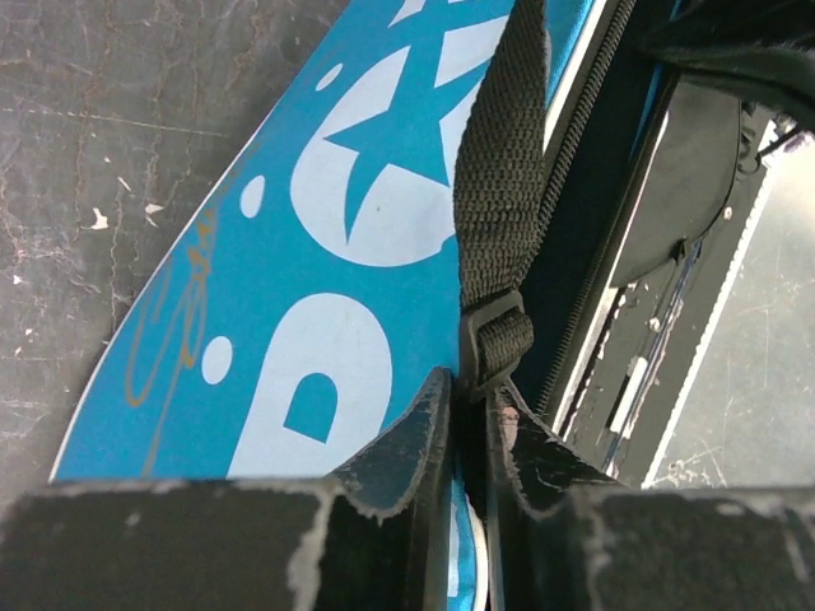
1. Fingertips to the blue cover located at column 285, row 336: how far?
7.8 centimeters from the fingertips.
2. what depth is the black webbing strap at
Its depth is about 12.3 centimeters.
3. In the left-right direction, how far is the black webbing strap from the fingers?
My estimate is 0.7 centimeters to the right.
